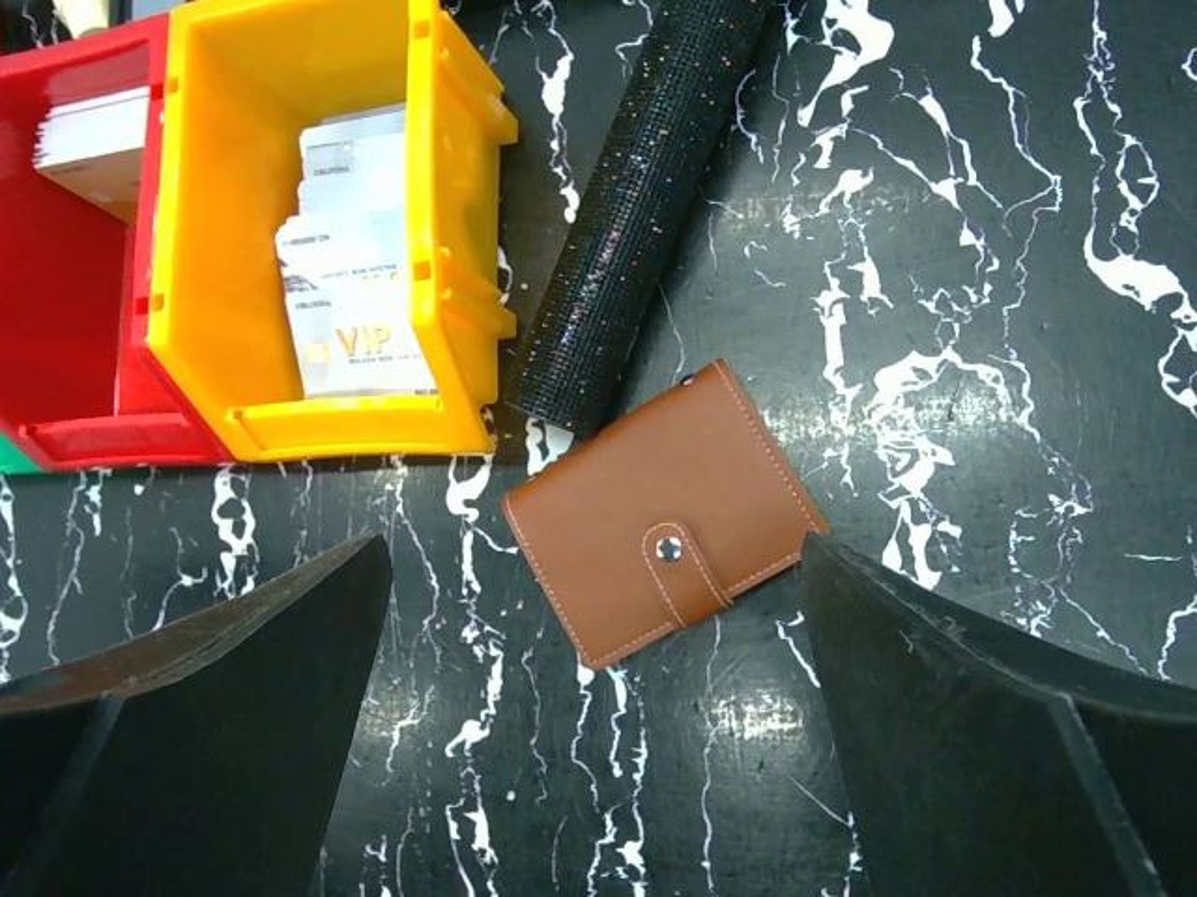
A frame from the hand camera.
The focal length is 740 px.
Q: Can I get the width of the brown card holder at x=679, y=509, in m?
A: 0.103 m
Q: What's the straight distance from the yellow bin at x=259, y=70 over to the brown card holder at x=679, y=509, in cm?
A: 25.7 cm
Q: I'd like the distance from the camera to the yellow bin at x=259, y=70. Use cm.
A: 30.9 cm
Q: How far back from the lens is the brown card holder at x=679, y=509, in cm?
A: 27.1 cm
